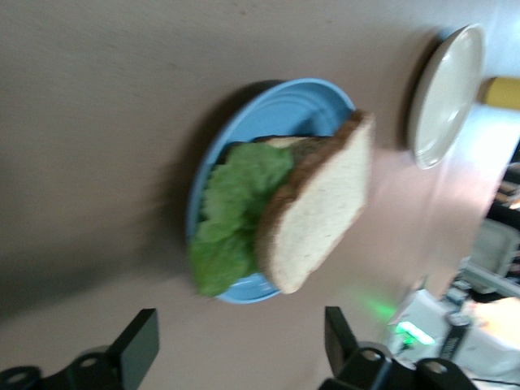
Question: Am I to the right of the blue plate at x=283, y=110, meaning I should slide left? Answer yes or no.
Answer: No

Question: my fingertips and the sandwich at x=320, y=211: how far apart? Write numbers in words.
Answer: One hundred four millimetres

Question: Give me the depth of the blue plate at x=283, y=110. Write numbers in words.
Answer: Two hundred fifty millimetres

